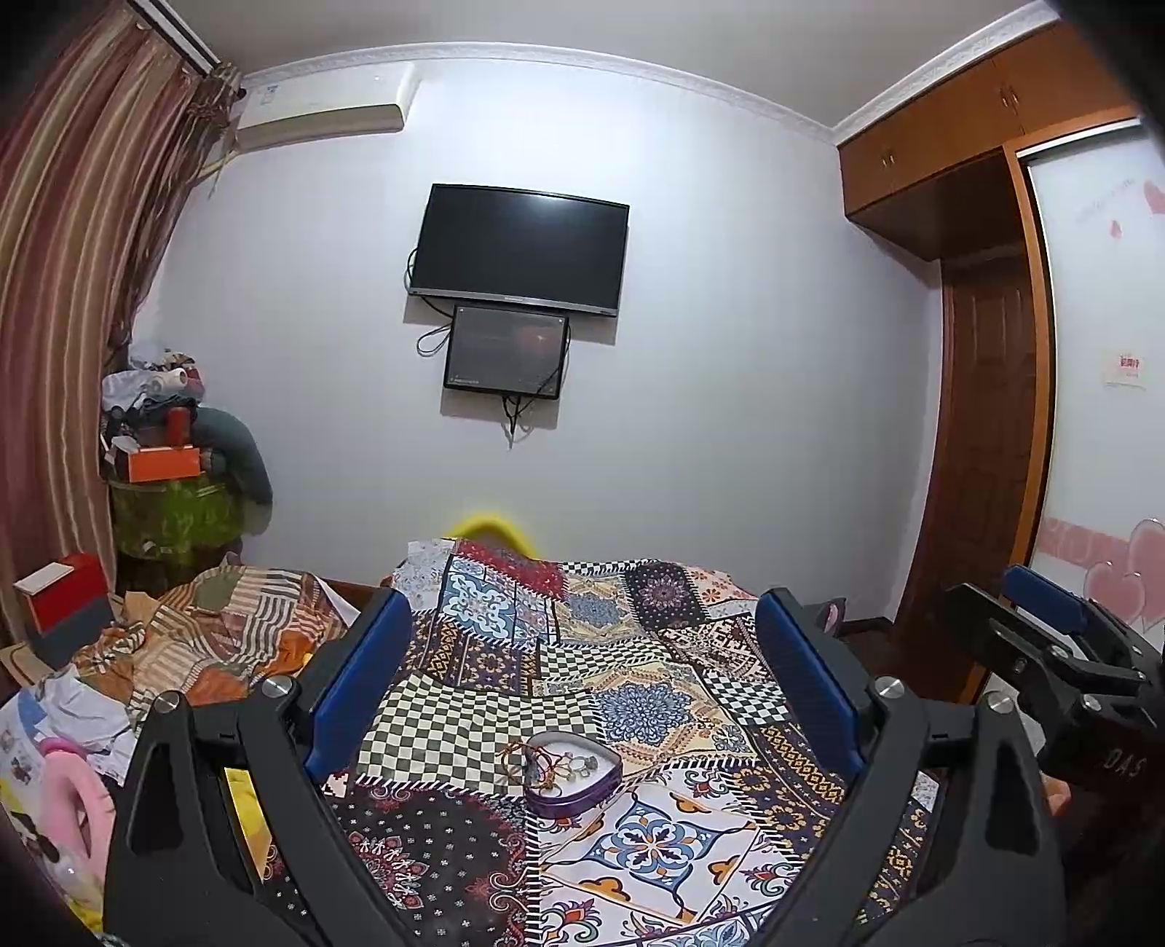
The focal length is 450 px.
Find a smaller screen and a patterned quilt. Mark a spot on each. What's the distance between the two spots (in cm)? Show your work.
Smaller screen: at (505, 352), depth: about 143.7 cm
Patterned quilt: at (655, 699), depth: about 51.8 cm
Offset across the image: about 76.7 cm
Depth offset = 143.7 - 51.8 = 91.9 cm
Straight-line distance = sqrt(offset across the image^2 + depth offset^2) = sqrt(76.7^2 + 91.9^2) = 119.7 cm
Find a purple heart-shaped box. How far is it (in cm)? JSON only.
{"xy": [577, 789], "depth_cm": 34.4}
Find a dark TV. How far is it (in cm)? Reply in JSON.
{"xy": [519, 249], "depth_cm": 139.4}
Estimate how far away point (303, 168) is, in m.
1.264
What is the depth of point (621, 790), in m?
0.361
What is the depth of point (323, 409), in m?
1.428
